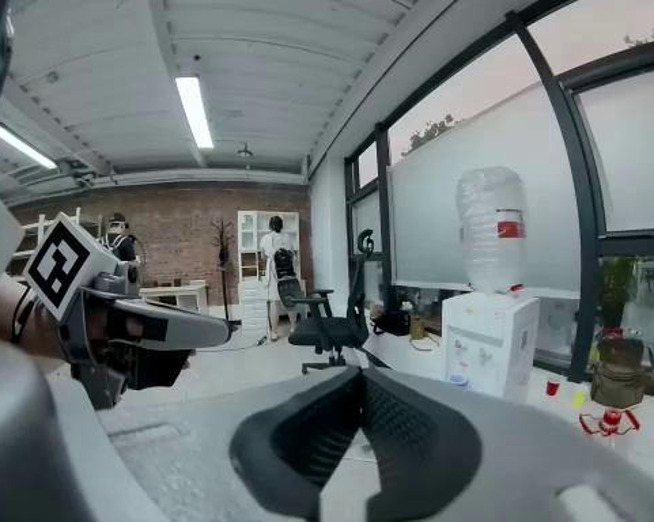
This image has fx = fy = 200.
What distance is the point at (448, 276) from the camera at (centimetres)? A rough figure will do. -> 142 cm
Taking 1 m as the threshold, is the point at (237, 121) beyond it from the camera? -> Yes
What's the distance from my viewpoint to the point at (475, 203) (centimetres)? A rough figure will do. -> 61 cm
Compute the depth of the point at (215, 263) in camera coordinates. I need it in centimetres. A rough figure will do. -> 331 cm
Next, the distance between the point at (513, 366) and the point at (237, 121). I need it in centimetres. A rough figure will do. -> 337 cm
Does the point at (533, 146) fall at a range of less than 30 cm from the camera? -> No
